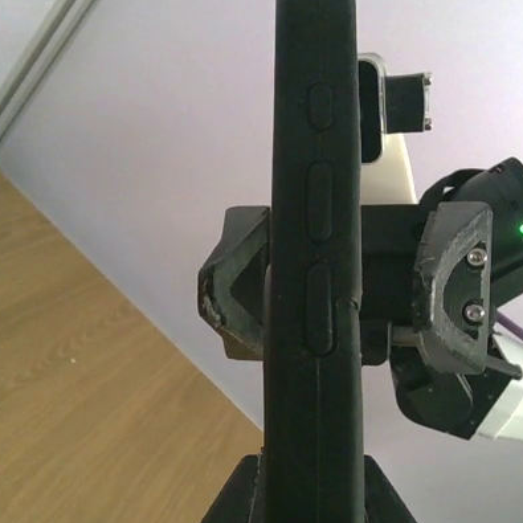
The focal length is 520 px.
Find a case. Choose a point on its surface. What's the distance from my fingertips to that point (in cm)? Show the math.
Where the fingertips would meet: pixel (310, 487), depth: about 9.5 cm
Case: pixel (311, 242), depth: about 6.4 cm
Forward = object depth - fingertip depth = 6.4 - 9.5 = -3.1 cm
Right of the fingertips: about 0.0 cm
Down from the fingertips: about -4.1 cm
Total distance = sqrt(forward^2 + right^2 + down^2) = sqrt((-3.1)^2 + 0.0^2 + (-4.1)^2) = 5.1 cm
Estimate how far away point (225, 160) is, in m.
0.700
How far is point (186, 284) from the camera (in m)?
0.765
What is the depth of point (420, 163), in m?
0.657
